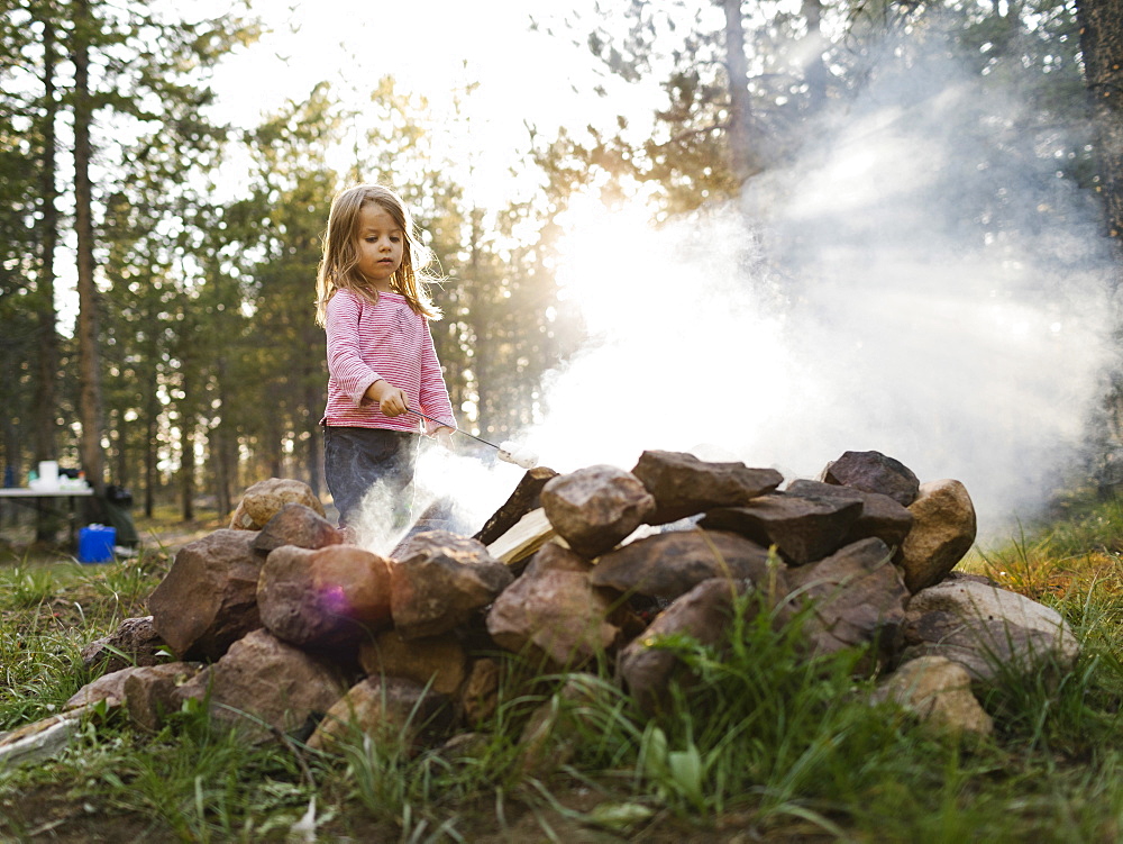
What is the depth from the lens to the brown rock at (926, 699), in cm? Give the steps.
Edge pixels: (879, 686), (992, 729)
True span across the view ~ 28.9 cm
Span in pixels = sqrt((992 - 879)**2 + (729 - 686)**2) = 121 px
Focal length ~ 740 px
Depth = focal length * true span / span in pixels = 740 * 28.9 / 121 = 176.7 cm
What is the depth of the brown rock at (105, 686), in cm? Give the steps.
Edge pixels: (63, 710), (139, 667)
True span across the view ~ 26.8 cm
Span in pixels = sqrt((139 - 63)**2 + (710 - 667)**2) = 87 px
Depth = focal length * true span / span in pixels = 740 * 26.8 / 87 = 228.0 cm
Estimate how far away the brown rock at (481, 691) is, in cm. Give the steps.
Edge pixels: (485, 657), (474, 725)
True span across the view ~ 18.3 cm
Span in pixels = sqrt((485 - 474)**2 + (725 - 657)**2) = 69 px
Depth = focal length * true span / span in pixels = 740 * 18.3 / 69 = 196.3 cm
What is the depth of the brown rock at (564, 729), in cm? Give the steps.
Edge pixels: (594, 675), (525, 772)
True span across the view ~ 27.5 cm
Span in pixels = sqrt((594 - 525)**2 + (772 - 675)**2) = 119 px
Depth = focal length * true span / span in pixels = 740 * 27.5 / 119 = 171.0 cm
